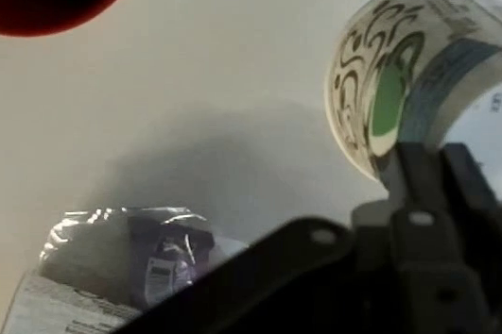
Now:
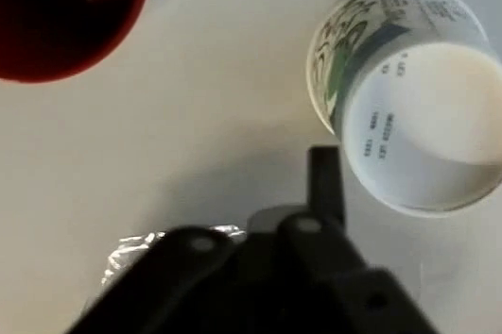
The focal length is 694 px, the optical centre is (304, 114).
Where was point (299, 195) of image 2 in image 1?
[252, 188]
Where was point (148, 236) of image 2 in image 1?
[96, 212]
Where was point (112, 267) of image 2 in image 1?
[54, 241]
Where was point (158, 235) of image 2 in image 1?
[107, 212]
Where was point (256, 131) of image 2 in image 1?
[218, 119]
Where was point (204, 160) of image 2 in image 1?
[162, 143]
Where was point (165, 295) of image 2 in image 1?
on the gripper
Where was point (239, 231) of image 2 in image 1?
[188, 218]
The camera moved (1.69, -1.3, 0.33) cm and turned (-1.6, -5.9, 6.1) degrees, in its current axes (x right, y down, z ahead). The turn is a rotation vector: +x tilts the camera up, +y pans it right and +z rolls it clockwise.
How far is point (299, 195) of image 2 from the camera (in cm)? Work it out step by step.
In image 1: (252, 188)
Lens distortion: small
Corrected for the turn = (252, 188) rotated by (1.6, 5.9, -6.1) degrees = (331, 170)
Parallax in x = 331 - 299 = 32 px
Pixels from centre = 331 - 304 = 27 px
Depth = (focal length × move right - pixels from centre × move ahead) / parallax = (694 × 1.69 - 27 × 0.33) / 32 = (1172.86 - 8.91) / 32 = 1163.95 / 32 = 36.4 cm
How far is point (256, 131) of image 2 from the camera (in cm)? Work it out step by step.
In image 1: (218, 119)
Lens distortion: small
Corrected for the turn = (218, 119) rotated by (1.6, 5.9, -6.1) degrees = (290, 105)
Parallax in x = 290 - 256 = 34 px
Pixels from centre = 290 - 304 = -14 px
Depth = (focal length × move right - pixels from centre × move ahead) / parallax = (694 × 1.69 - (-14) × 0.33) / 34 = (1172.86 - (-4.62)) / 34 = 1177.48 / 34 = 34.6 cm
